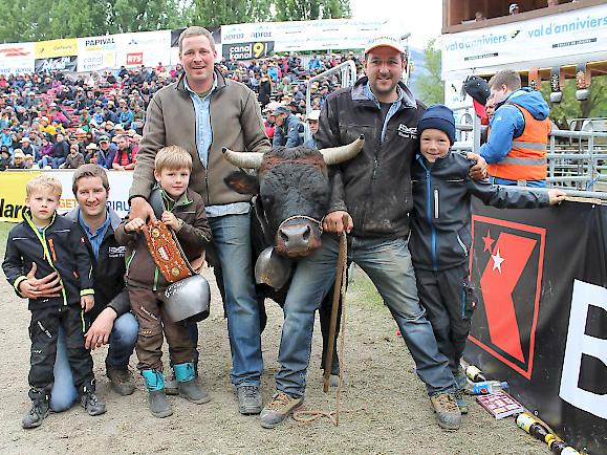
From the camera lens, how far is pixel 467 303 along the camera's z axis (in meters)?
3.93

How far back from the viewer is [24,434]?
146 inches

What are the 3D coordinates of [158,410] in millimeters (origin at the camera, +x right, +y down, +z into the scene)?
(-961, 1215, 3961)

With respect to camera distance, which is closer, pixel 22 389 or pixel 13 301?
pixel 22 389

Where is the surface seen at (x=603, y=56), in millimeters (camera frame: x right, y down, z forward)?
(6466, -3697, 13004)

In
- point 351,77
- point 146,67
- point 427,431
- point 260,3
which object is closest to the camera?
point 427,431

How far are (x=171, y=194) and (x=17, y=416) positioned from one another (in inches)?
70.9

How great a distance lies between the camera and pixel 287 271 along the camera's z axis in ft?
12.8

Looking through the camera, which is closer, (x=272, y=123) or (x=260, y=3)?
(x=272, y=123)

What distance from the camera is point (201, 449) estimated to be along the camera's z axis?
3490mm

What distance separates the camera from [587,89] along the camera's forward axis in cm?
1381

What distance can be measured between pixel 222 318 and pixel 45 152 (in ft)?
49.2

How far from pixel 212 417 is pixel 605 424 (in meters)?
2.33

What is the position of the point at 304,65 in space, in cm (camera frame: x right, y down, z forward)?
(5, -836, 3089)

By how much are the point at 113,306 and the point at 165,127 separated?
1306 mm

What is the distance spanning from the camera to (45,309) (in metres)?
3.87

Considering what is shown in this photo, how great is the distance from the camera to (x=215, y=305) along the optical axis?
706 centimetres

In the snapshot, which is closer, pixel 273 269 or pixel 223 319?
pixel 273 269

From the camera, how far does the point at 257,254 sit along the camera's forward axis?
4351 millimetres

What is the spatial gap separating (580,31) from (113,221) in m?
12.5

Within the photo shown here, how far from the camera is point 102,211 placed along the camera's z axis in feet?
13.9

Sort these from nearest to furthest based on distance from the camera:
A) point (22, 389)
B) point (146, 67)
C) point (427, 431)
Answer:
point (427, 431), point (22, 389), point (146, 67)

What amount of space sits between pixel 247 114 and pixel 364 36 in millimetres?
27288
